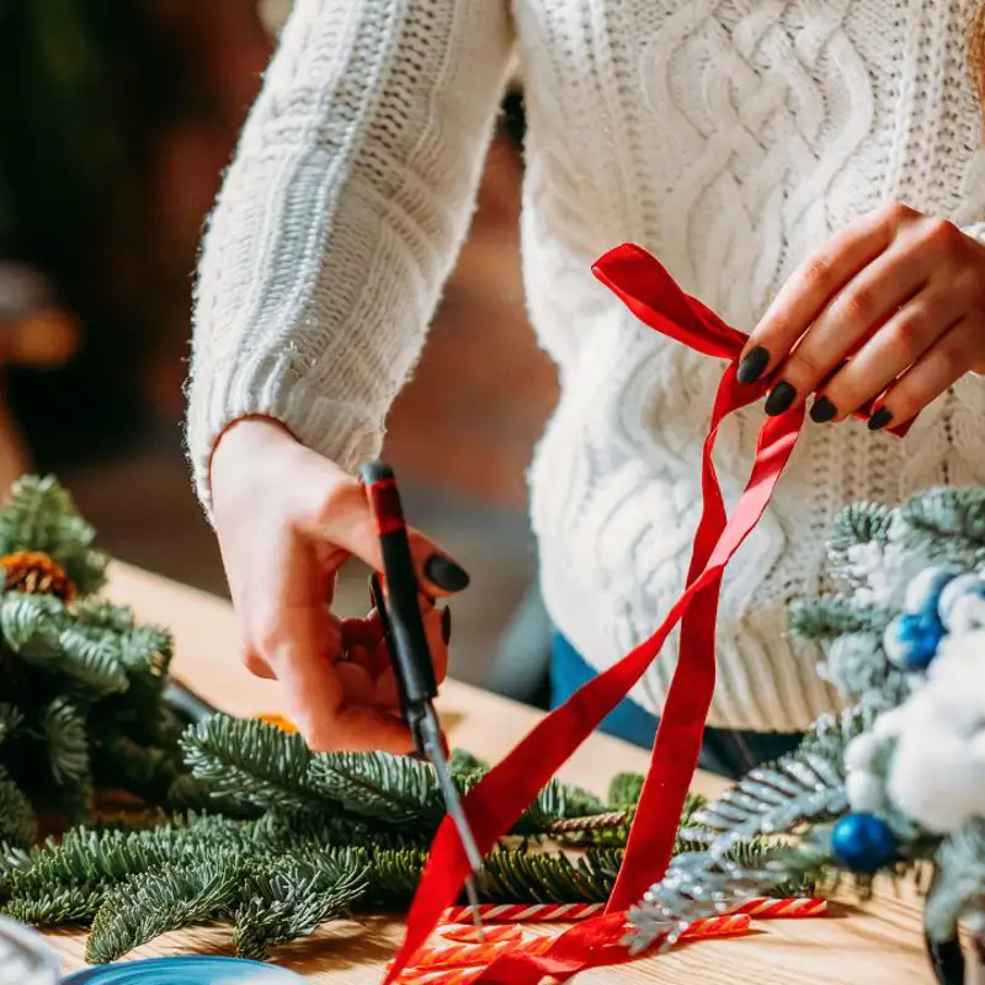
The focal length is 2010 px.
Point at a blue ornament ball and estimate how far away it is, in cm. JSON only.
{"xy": [863, 844], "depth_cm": 69.1}
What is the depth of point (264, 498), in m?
0.87
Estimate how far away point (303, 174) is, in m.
1.05
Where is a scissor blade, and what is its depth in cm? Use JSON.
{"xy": [454, 814], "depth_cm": 82.2}
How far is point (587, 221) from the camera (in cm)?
117.4
